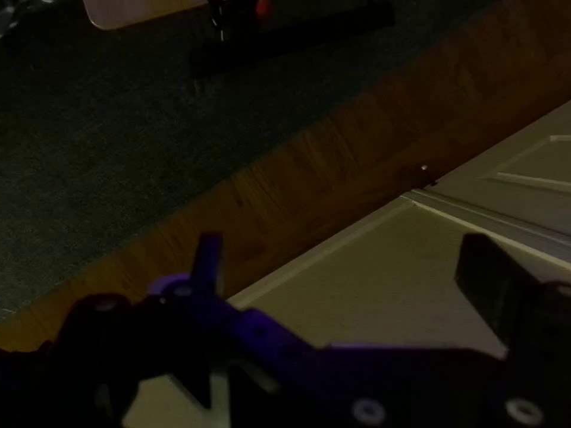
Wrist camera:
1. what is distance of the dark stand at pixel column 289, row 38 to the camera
148 cm.
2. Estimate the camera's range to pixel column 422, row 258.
111 cm.
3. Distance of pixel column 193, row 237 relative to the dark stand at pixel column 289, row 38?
77 cm.
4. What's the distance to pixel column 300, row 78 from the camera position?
152 cm.
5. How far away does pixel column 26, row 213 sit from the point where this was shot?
153 cm.
